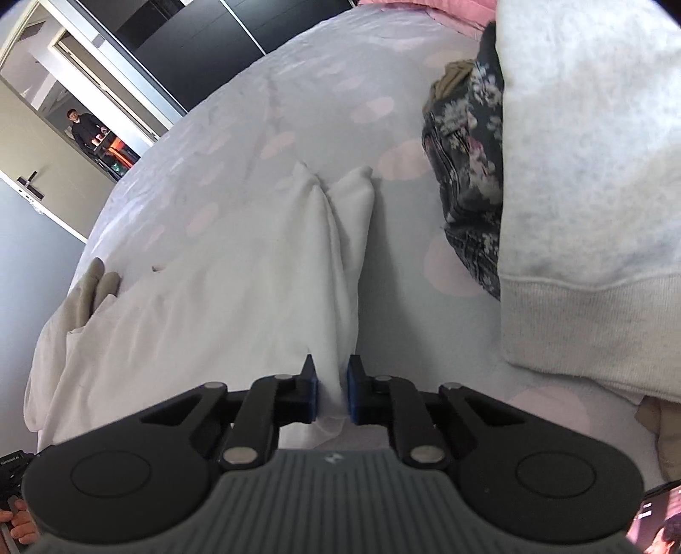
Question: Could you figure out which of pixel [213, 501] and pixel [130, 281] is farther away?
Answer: pixel [130, 281]

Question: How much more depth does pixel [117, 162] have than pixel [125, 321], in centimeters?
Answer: 266.3 centimeters

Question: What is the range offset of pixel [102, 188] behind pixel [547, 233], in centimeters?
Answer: 187.1 centimeters

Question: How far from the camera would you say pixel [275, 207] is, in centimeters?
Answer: 35.7 centimeters

